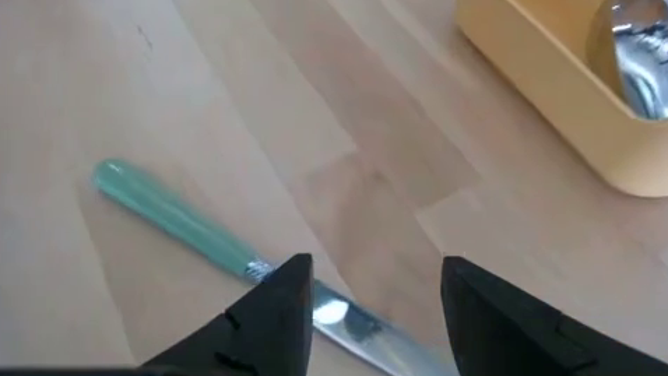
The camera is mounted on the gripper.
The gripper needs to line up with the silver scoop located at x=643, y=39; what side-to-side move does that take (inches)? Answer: 6in to the right, roughly.
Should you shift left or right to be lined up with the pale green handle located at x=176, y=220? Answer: Confirmed: left.
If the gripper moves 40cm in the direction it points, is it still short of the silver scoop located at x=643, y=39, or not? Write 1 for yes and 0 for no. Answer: 0
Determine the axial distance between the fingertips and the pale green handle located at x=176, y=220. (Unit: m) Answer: Roughly 0.10m.
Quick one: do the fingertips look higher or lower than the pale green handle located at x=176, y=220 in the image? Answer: The fingertips are lower in the image.
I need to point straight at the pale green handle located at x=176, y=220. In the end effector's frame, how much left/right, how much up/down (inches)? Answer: It's 3in to the left and 1in down.
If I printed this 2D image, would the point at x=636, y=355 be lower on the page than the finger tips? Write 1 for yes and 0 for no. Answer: 1.
